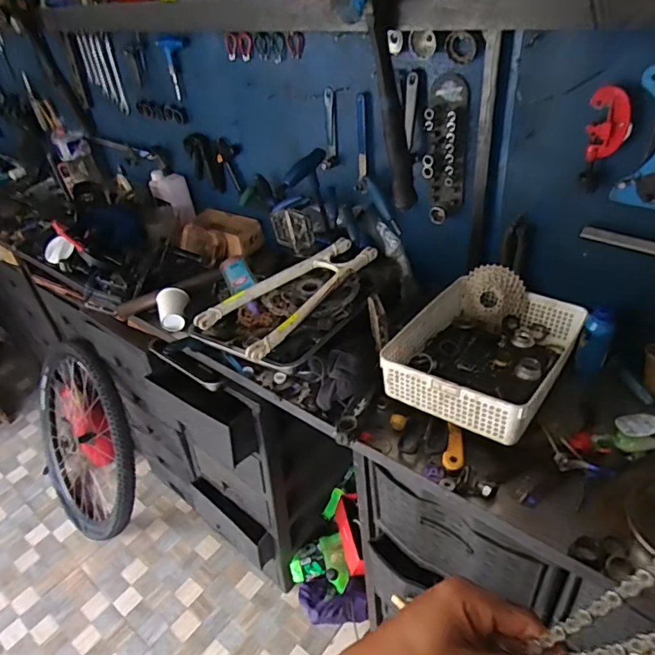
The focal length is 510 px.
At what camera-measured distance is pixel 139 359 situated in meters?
1.403

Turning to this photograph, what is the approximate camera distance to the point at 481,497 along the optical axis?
0.761 metres

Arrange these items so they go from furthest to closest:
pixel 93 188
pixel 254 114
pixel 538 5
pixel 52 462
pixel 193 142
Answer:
pixel 52 462 > pixel 93 188 > pixel 193 142 > pixel 254 114 > pixel 538 5

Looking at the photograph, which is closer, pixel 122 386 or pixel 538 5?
pixel 538 5

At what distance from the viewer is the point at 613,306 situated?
862mm

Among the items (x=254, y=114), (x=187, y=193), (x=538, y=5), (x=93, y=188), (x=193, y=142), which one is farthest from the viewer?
(x=93, y=188)

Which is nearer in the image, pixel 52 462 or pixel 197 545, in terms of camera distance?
pixel 197 545

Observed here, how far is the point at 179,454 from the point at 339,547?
0.546 m

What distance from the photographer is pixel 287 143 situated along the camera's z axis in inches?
44.60

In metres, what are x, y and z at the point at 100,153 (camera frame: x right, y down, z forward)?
(-0.754, -0.577, 1.680)

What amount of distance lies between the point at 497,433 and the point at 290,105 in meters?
0.784

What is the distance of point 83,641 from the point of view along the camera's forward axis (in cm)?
143.7

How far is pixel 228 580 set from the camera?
154.6 cm

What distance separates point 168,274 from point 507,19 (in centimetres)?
101.1

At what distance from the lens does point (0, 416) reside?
2.146m

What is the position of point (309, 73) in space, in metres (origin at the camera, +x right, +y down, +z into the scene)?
(-0.037, -0.510, 1.017)

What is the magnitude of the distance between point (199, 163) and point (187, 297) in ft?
1.312

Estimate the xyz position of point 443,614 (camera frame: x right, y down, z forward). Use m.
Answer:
(0.078, 0.192, 0.338)

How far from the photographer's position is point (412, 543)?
0.907 metres

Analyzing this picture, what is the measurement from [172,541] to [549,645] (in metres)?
1.584

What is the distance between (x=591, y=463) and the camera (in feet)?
2.548

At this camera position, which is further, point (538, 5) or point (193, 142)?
point (193, 142)

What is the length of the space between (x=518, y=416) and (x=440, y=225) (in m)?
0.428
